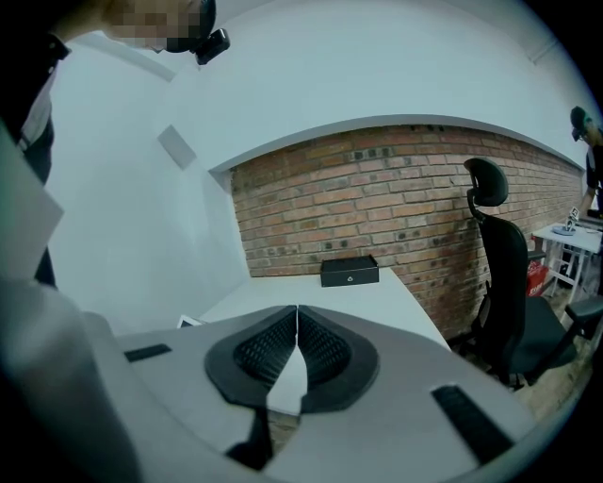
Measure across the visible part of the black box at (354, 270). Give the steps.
True span ≈ 24.1 cm
Opposite edges: (320, 274), (378, 268)
Span in pixels = √((378 - 320)² + (274 - 268)²) = 58 px
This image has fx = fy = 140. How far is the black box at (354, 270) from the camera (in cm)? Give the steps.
Depth = focal length × true span / span in pixels = 140 × 24.1 / 58 = 58.2 cm
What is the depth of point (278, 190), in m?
0.720
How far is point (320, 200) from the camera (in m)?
0.675
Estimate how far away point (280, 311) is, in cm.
9.6
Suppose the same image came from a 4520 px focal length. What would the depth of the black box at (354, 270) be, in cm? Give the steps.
Depth = focal length × true span / span in pixels = 4520 × 24.1 / 58 = 1878.1 cm
